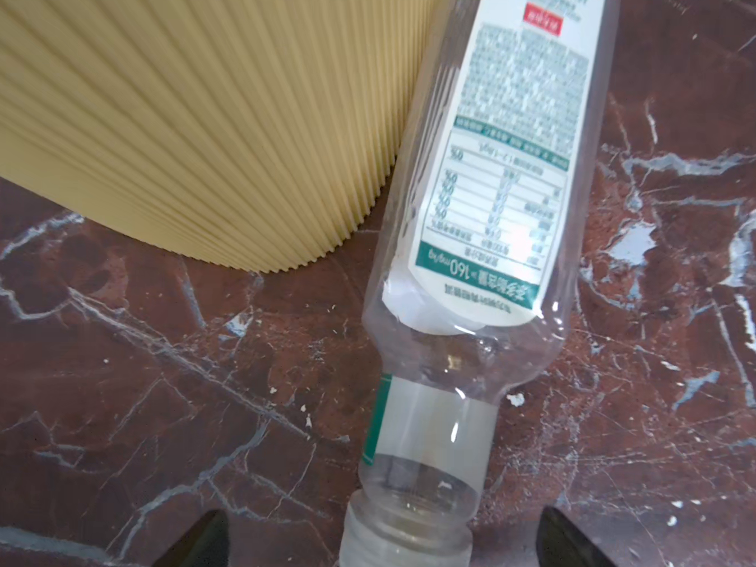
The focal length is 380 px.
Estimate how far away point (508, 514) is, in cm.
14.3
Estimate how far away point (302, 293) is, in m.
0.17
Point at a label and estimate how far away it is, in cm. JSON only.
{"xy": [485, 238], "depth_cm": 10.7}
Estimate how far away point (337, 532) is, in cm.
14.8
